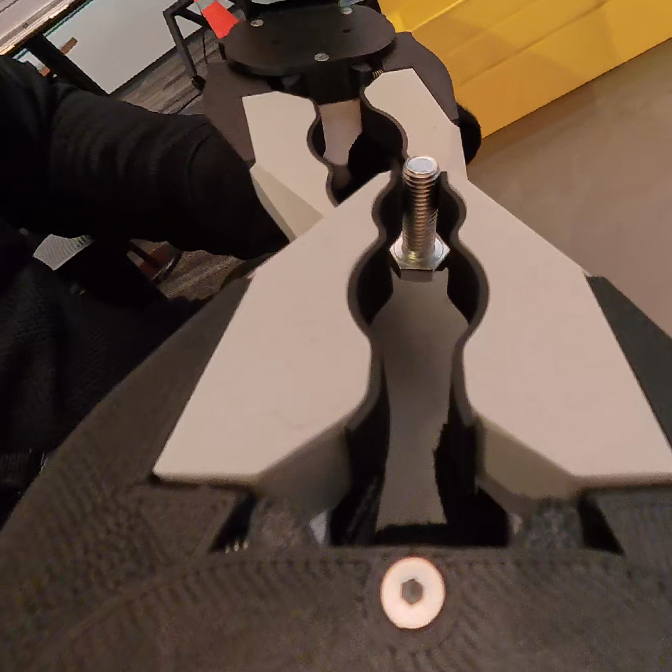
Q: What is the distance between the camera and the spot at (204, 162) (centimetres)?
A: 35.0 cm
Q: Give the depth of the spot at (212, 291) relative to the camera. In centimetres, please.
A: 195.7 cm
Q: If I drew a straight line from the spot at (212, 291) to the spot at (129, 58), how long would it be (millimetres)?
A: 4078 mm
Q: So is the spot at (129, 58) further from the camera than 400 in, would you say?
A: no
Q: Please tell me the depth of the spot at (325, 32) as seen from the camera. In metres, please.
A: 0.210 m
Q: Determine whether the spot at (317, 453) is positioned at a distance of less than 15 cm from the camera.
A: yes
